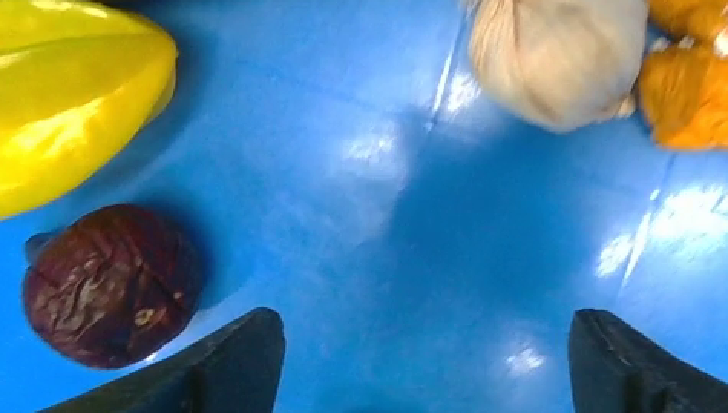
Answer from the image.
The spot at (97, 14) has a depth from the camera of 19 cm.
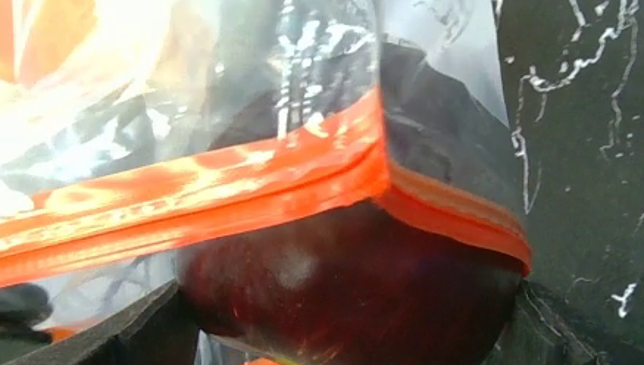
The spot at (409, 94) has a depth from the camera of 13 cm.
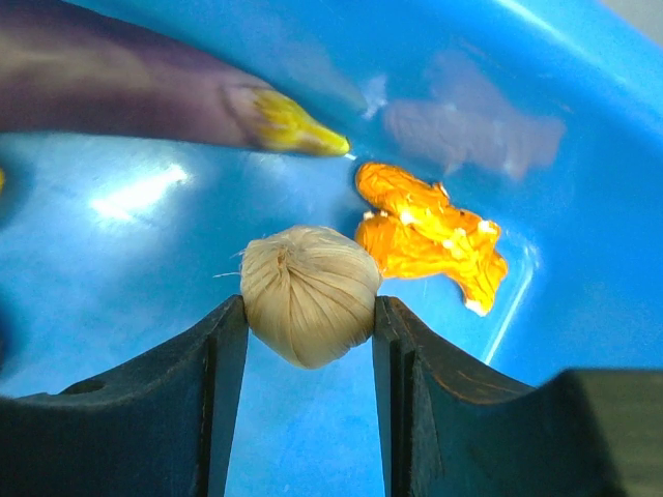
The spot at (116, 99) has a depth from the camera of 15 cm.
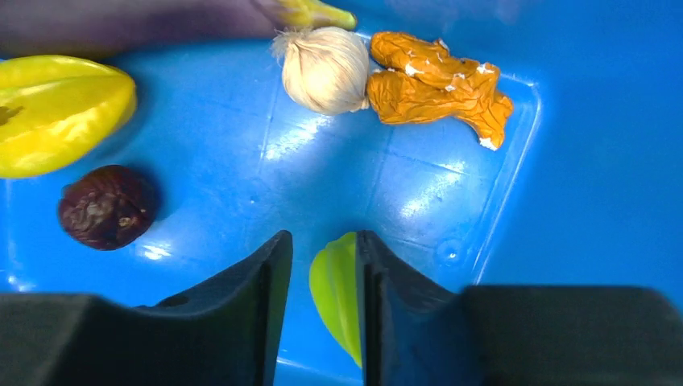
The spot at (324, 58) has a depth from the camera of 17 cm.
